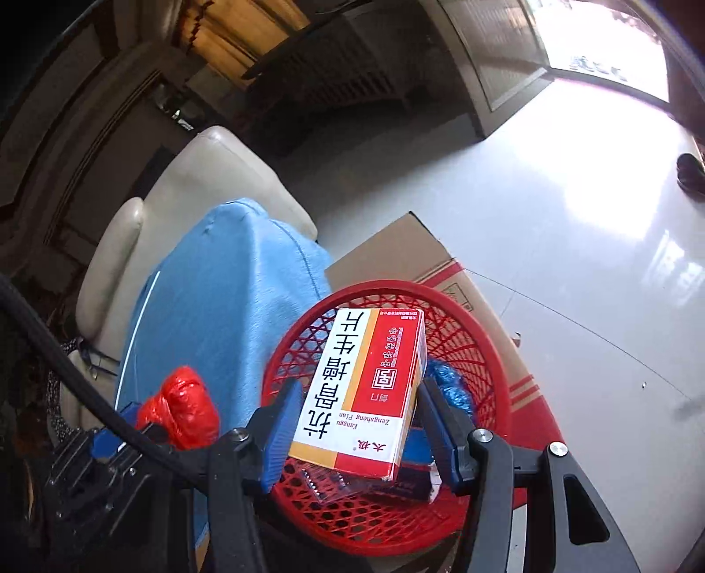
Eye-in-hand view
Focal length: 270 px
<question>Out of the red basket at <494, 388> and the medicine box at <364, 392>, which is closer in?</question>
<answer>medicine box</answer>
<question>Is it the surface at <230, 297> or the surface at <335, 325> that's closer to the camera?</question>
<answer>surface at <335, 325></answer>
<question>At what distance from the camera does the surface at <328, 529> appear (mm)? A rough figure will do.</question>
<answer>180</answer>
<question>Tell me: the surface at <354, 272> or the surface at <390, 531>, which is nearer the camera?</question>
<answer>surface at <390, 531></answer>
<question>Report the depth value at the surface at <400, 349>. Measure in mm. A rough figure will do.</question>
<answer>119</answer>
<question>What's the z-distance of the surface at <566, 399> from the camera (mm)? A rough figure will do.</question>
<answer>503</answer>
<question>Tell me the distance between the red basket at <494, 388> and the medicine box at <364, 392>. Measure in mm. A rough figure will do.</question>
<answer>104</answer>
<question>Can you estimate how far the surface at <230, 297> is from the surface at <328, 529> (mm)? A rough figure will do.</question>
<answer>273</answer>
